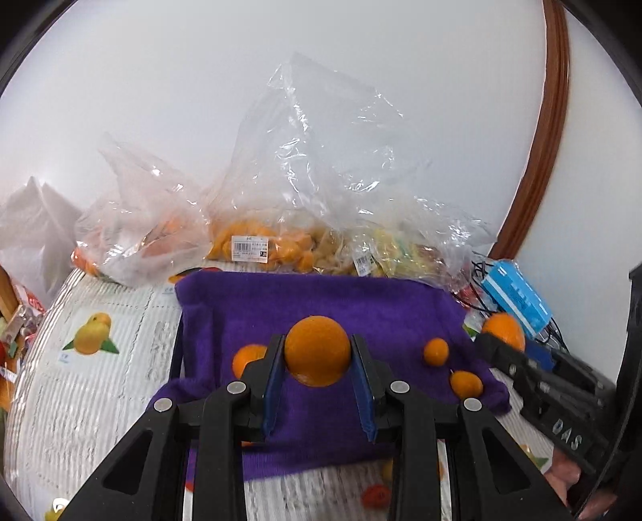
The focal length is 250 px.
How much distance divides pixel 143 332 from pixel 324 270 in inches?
9.68

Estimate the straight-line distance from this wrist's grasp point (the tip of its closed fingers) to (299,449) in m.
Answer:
0.112

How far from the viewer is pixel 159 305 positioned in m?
0.253

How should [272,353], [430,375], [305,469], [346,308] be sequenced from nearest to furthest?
[272,353] < [305,469] < [430,375] < [346,308]

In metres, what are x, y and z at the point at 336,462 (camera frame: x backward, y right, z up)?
(-0.151, 0.015, -0.142)

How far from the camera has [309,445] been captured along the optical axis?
0.172m

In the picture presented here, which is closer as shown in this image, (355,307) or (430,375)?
(430,375)

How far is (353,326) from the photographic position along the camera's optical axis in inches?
11.45

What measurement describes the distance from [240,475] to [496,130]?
658mm

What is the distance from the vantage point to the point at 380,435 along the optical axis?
0.215 feet

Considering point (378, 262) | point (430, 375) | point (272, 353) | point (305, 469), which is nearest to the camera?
point (272, 353)

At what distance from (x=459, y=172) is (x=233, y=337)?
1.719 feet

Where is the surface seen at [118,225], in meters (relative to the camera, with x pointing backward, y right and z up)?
(-0.223, -0.239, 0.064)

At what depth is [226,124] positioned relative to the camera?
0.316 m

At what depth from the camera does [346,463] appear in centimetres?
15.9

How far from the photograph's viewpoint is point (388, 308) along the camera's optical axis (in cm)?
32.7

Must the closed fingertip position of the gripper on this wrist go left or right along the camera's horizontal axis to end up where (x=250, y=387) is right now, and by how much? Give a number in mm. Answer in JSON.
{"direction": "left", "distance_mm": 22}

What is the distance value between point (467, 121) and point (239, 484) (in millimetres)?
586

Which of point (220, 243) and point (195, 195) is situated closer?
point (195, 195)

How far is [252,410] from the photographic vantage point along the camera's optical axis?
2.81 inches

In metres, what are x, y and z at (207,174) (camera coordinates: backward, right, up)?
(-0.361, -0.183, 0.175)

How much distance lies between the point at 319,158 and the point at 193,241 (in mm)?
152

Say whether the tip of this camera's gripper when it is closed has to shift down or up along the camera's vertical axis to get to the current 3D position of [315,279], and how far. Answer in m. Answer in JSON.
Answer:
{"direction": "up", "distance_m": 0.034}

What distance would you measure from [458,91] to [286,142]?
0.423 meters

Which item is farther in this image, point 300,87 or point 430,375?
point 430,375

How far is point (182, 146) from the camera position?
0.319 m

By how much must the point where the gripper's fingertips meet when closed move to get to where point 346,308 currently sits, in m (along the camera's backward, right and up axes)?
(-0.181, 0.038, -0.004)
